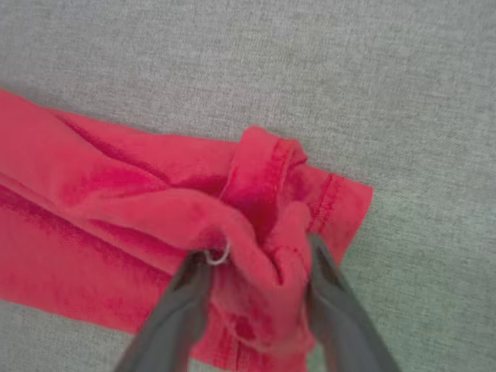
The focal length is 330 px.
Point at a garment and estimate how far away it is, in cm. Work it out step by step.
Pixel: (22, 201)
Endpoints: (33, 306), (92, 119)
Size in the image = √((92 − 33)² + (306 − 119)²) = 196 px
Real size ≈ 10.1 cm
Distance = focal length × real size / size in the image = 330 × 10.1 / 196 = 17.0 cm
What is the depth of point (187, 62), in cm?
15.8
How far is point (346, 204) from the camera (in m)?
0.131
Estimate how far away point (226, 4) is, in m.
0.159
